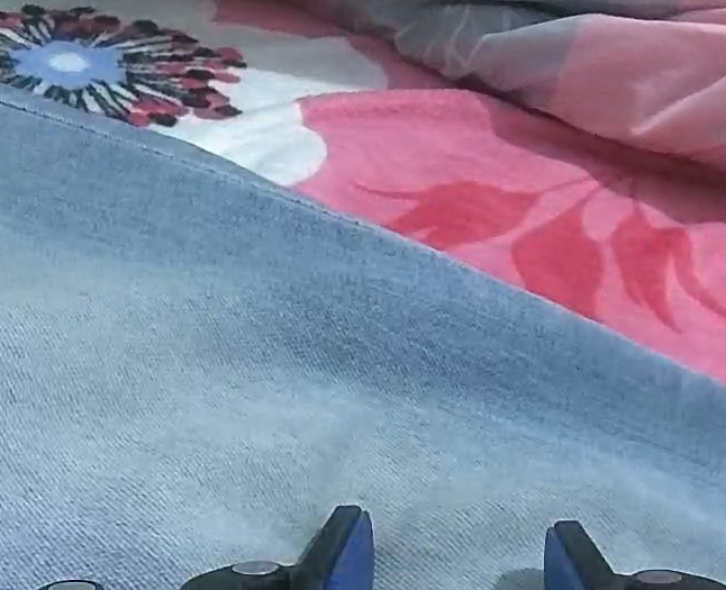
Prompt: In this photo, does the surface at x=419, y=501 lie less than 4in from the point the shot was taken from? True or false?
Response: False

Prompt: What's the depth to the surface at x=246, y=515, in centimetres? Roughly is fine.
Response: Its depth is about 14cm.

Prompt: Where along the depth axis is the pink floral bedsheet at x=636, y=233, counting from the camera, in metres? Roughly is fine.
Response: The camera is 0.31m from the pink floral bedsheet at x=636, y=233.

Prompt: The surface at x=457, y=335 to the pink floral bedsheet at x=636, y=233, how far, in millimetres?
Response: Straight line: 157mm.

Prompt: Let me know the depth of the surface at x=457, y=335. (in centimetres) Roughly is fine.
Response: It's 18cm away.

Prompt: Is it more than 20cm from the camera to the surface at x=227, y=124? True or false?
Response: True

